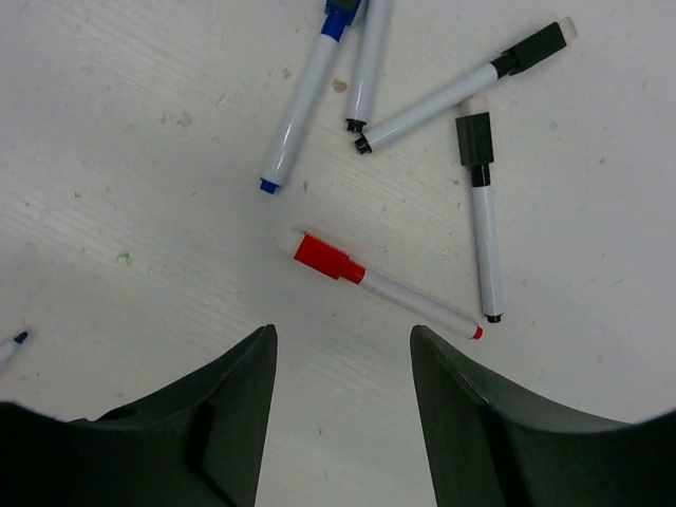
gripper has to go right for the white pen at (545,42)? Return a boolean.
True

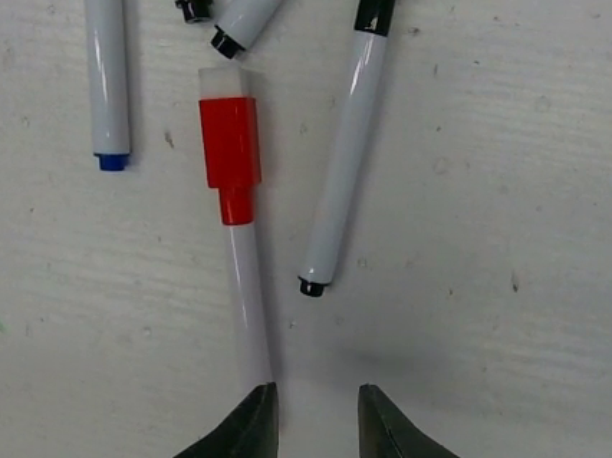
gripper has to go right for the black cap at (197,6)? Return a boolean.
False

